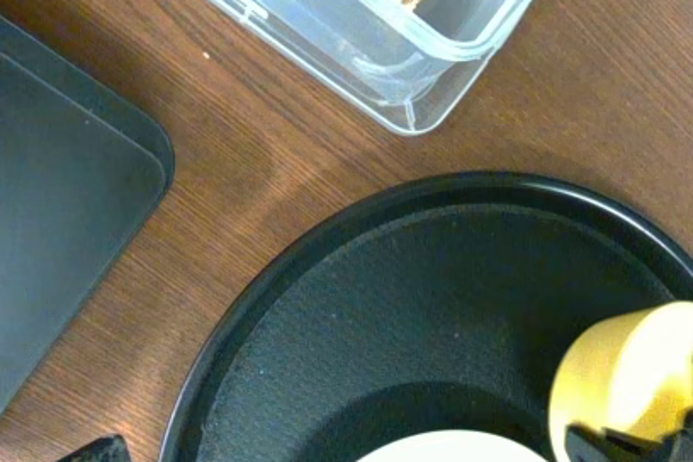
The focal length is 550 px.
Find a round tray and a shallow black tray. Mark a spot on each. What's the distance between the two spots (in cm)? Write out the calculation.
Round tray: pixel (394, 337), depth ≈ 30.6 cm
Shallow black tray: pixel (17, 163), depth ≈ 25.9 cm
Difference across the image ≈ 19.8 cm
Depth difference = 30.6 - 25.9 = 4.7 cm
Straight-line distance = sqrt(difference across the image^2 + depth difference^2) = sqrt(19.8^2 + 4.7^2) = 20.4 cm
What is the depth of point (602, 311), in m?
0.340
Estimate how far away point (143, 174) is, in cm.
27.4
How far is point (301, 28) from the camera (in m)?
0.293
